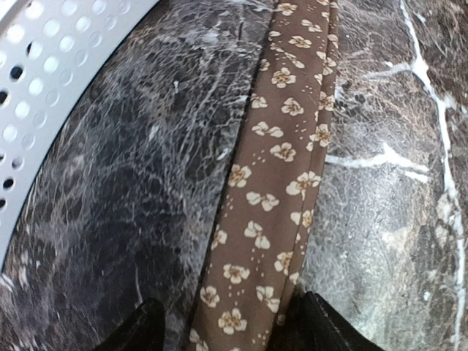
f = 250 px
the white basket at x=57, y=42 L/R of the gripper: left
Fingers up or down in cam image for the cloth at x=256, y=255: up
the cloth lateral offset from the fingertips (cm; positive means right): +1
the white basket along-axis offset from the fingertips (cm): 6
